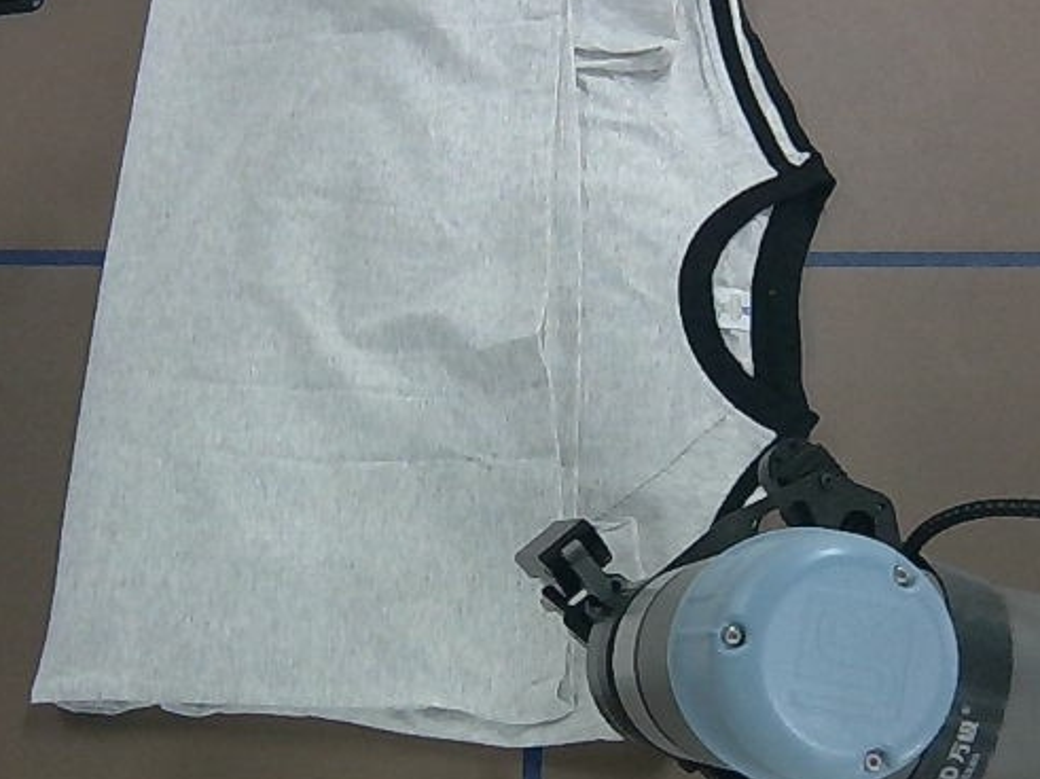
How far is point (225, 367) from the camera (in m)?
0.867
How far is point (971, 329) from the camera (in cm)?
88.8
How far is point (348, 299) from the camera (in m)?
0.886
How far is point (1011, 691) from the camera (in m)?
0.448
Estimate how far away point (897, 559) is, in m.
0.430
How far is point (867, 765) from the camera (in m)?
0.418
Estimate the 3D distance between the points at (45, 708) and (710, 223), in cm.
47.1
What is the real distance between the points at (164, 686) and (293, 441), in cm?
15.6
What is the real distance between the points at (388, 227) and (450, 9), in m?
0.153
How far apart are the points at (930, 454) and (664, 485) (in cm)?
15.7
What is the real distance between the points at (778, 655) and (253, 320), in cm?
53.6
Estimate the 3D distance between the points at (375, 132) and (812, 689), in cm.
60.1
